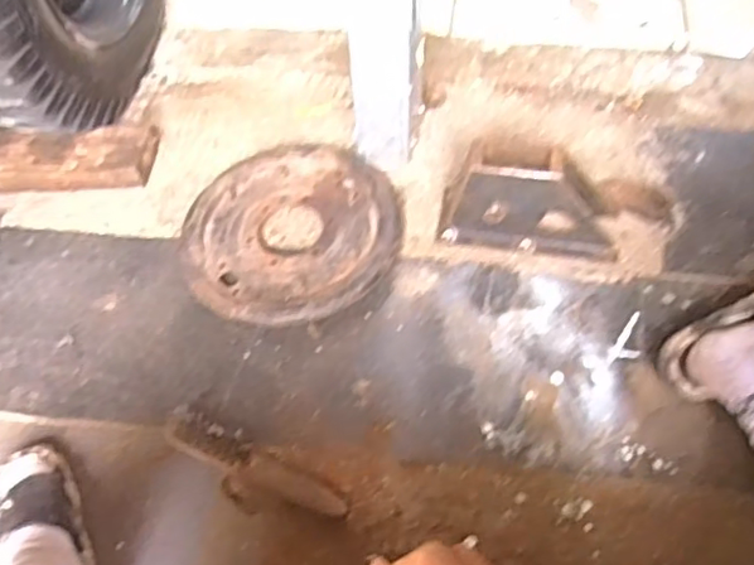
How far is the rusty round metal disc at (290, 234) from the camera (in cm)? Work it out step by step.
Edges: (180, 234), (401, 234)
Actual size parallel to the image plane ≈ 31.1 cm
Apparent size = 401 - 180 = 221 px
Focal length ≈ 720 px
Distance from the camera = focal length * actual size / apparent size = 720 * 31.1 / 221 = 101.3 cm
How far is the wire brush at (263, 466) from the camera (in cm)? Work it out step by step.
Edges: (167, 419), (346, 514)
Actual size parallel to the image plane ≈ 23.1 cm
Apparent size = sqrt((346 - 167)^2 + (514 - 419)^2) = 203 px
Distance from the camera = focal length * actual size / apparent size = 720 * 23.1 / 203 = 81.9 cm
